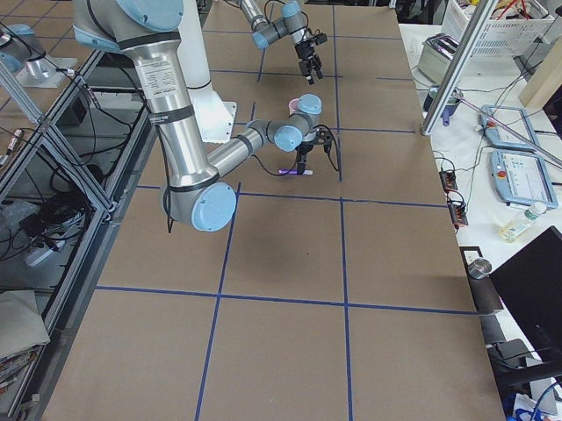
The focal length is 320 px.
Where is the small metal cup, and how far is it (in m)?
(479, 268), 1.089 m
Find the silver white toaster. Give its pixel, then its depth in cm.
(438, 51), 176.5 cm
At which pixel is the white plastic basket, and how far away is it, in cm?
(514, 27), 184.4 cm
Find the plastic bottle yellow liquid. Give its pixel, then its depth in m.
(511, 230), 1.207 m
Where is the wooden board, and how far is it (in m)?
(545, 79), 1.594 m
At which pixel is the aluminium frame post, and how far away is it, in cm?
(455, 81), 120.4 cm
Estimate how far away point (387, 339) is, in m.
0.950
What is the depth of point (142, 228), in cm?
116.4
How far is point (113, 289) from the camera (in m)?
1.034
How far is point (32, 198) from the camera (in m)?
2.113
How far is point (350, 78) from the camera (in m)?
1.699
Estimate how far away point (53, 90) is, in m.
1.664
